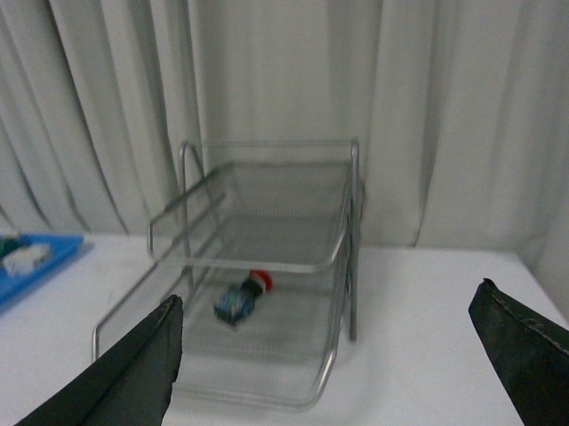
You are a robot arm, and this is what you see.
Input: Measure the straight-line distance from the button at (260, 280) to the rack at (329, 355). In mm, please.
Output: 156 mm
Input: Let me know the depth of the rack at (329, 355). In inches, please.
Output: 13.3 in
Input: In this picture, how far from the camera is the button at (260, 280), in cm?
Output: 46.6 cm
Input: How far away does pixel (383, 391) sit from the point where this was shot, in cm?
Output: 43.4 cm
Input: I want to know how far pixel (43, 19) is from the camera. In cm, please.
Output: 61.4 cm
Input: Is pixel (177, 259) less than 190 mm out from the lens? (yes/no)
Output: No
